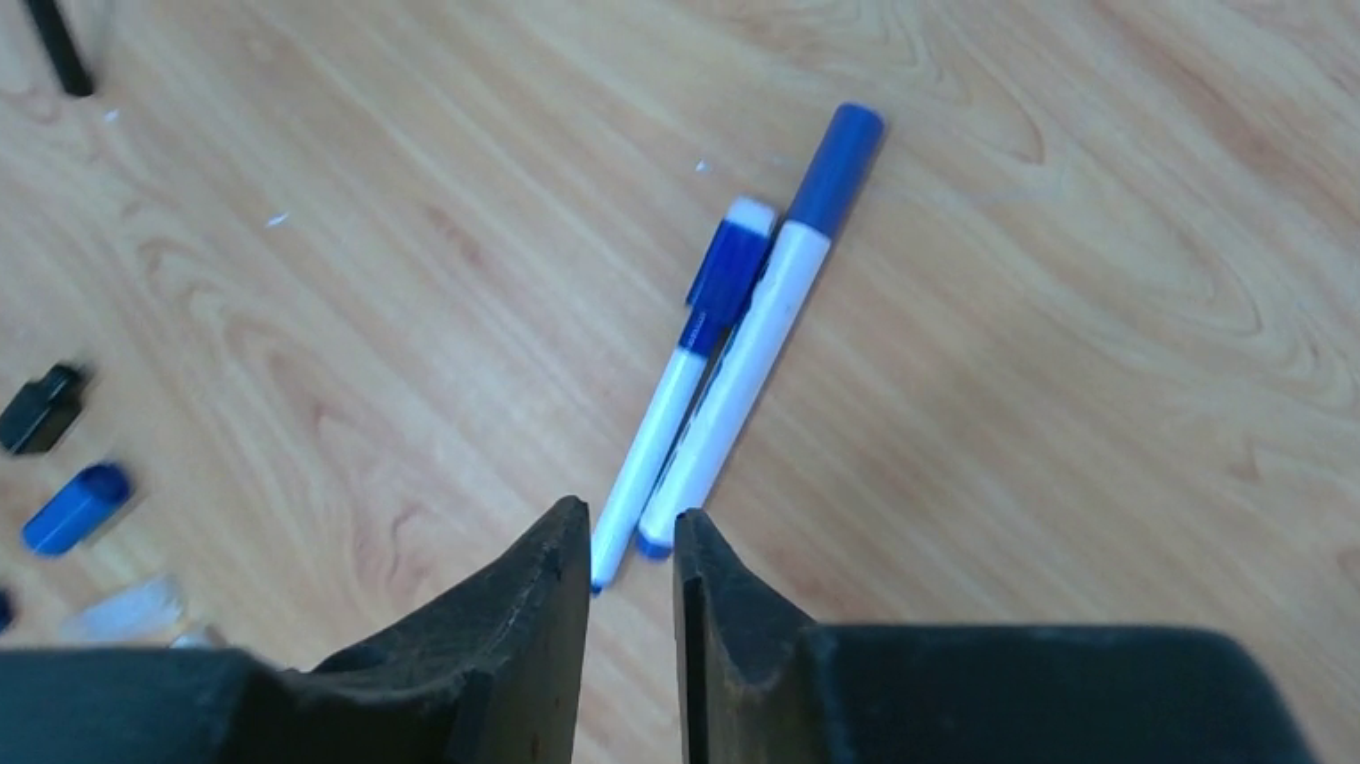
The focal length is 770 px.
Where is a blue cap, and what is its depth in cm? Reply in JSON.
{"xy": [853, 134], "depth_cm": 17.7}
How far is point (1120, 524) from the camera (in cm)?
18.4
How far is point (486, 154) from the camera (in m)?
0.206
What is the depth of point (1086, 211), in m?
0.177
